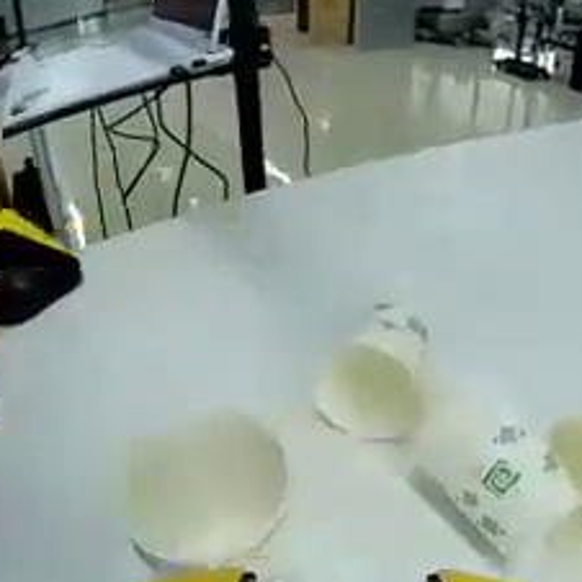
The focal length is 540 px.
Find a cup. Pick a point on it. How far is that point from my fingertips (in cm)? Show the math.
Where the fingertips would meet: pixel (381, 529), depth ≈ 12.8 cm
Cup: pixel (369, 397), depth ≈ 33.3 cm
Ahead = object depth - fingertip depth = 33.3 - 12.8 = 20.5 cm
Right of the fingertips ≈ 0.9 cm
Down from the fingertips ≈ 0.0 cm
Straight-line distance = √(ahead² + right² + down²) = √(20.5² + 0.9² + 0.0²) = 20.5 cm
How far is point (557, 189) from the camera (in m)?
0.647
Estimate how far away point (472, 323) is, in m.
0.433
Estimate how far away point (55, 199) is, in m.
1.661
